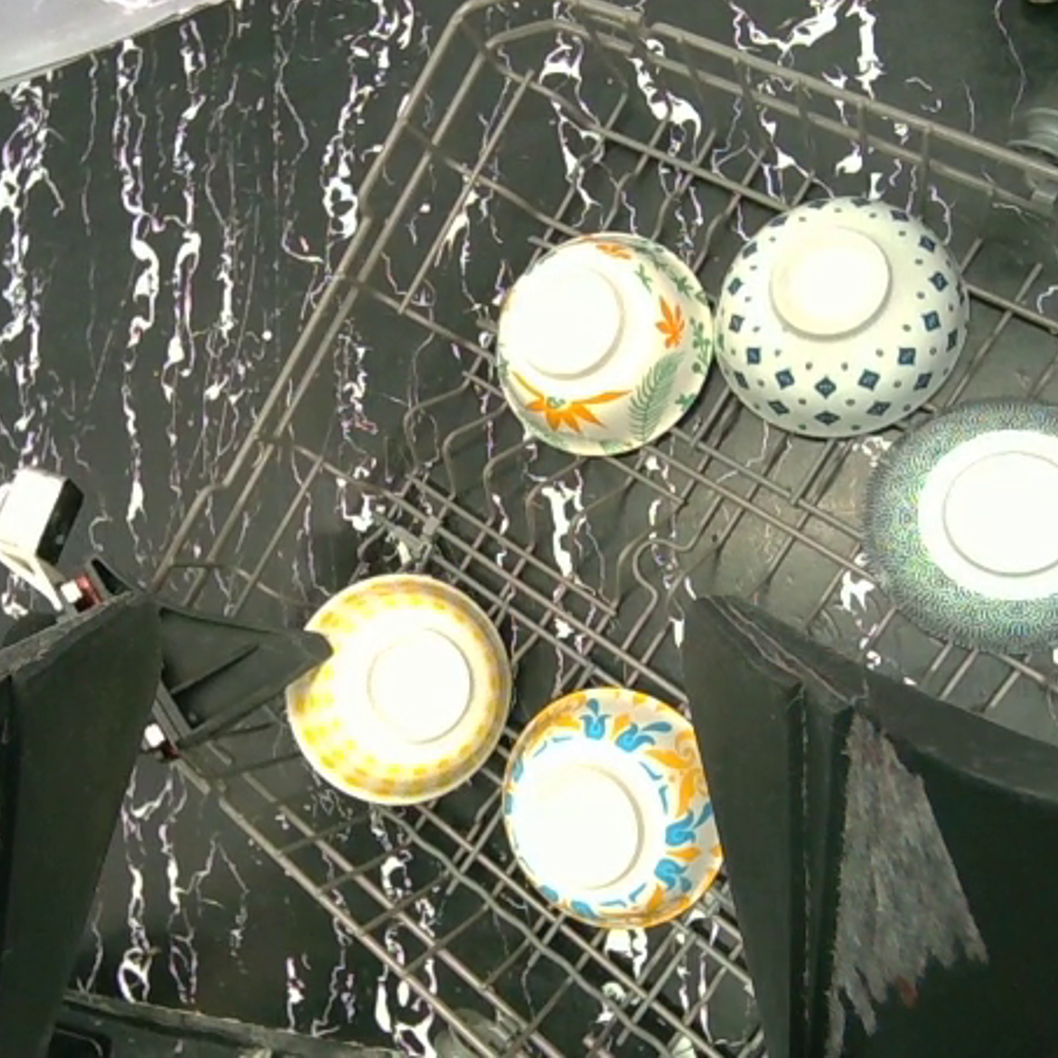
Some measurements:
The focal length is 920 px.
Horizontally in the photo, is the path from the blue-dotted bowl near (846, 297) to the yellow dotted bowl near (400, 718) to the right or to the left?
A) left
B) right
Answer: A) left
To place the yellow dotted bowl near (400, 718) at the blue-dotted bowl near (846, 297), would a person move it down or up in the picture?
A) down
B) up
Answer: B) up
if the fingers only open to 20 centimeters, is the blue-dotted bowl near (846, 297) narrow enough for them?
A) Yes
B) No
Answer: A) Yes
